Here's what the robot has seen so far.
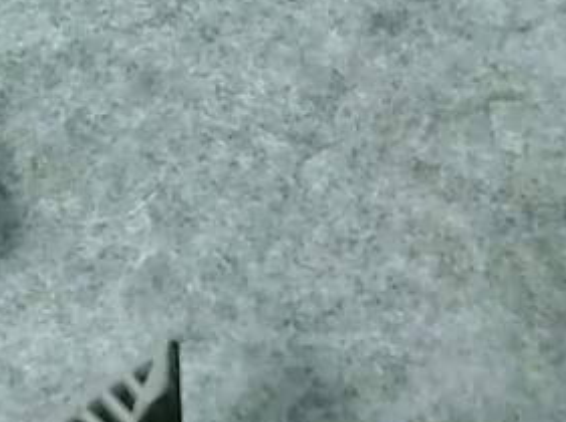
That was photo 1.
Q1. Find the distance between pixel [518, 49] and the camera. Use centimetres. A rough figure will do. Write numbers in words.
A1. sixteen centimetres

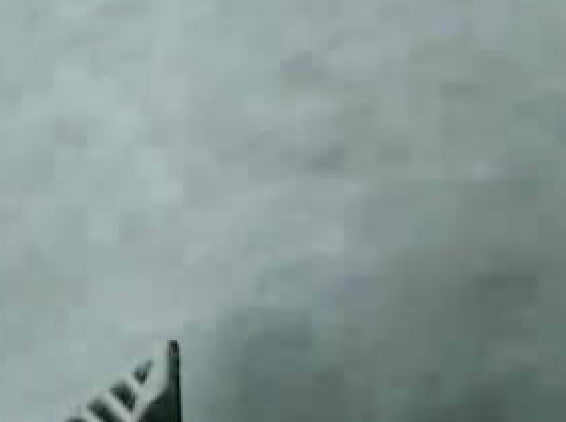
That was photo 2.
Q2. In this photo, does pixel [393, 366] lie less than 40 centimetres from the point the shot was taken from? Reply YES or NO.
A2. YES

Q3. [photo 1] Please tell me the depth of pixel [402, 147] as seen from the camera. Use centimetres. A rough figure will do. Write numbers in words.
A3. sixteen centimetres

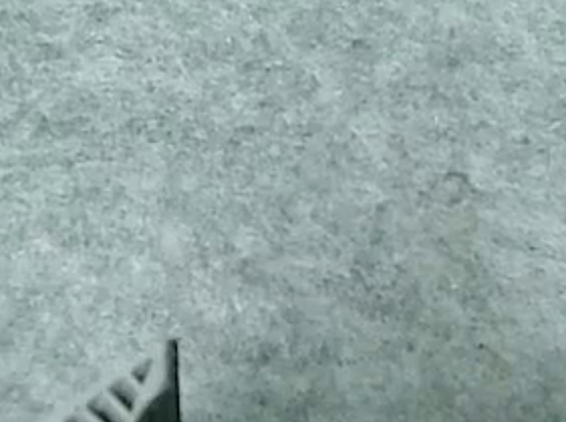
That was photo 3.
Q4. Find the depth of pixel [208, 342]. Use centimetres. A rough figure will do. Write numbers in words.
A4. seventeen centimetres

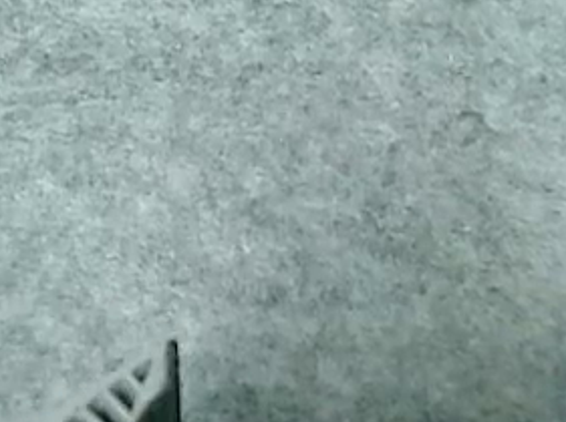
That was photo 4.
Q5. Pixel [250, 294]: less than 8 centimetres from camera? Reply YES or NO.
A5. NO

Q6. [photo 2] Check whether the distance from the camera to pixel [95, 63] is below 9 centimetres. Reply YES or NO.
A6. NO

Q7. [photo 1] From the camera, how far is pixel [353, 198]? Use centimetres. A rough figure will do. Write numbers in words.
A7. sixteen centimetres

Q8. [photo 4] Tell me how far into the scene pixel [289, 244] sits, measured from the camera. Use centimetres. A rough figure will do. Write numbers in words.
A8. seventeen centimetres

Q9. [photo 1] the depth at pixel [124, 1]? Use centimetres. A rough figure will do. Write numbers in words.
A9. sixteen centimetres

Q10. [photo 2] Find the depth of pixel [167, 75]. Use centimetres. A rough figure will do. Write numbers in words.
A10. sixteen centimetres

